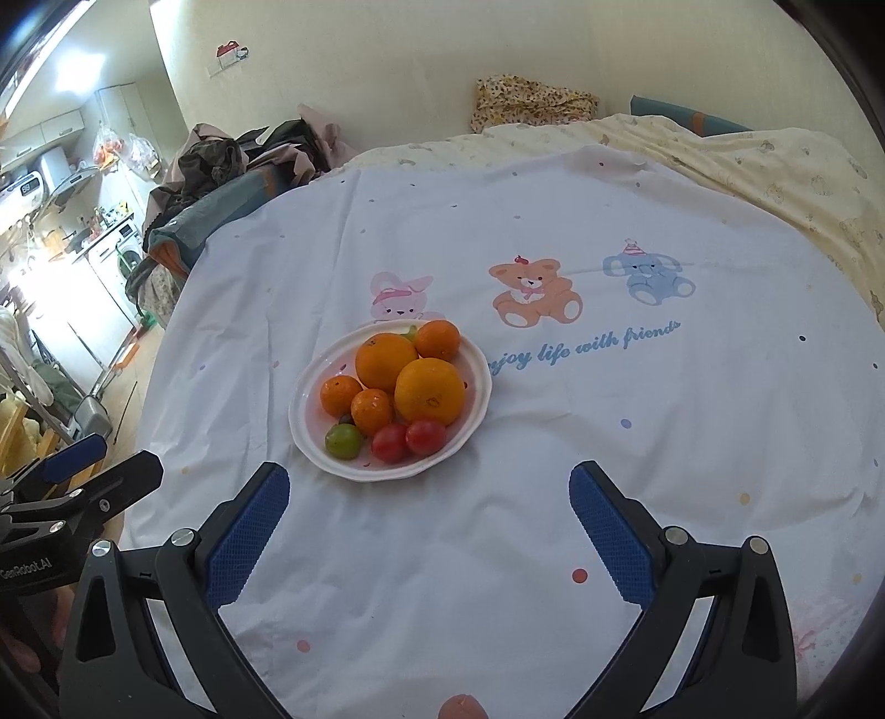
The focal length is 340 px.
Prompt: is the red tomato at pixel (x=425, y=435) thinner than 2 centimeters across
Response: no

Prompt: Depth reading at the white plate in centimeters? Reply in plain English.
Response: In this image, the depth of the white plate is roughly 32 centimeters.

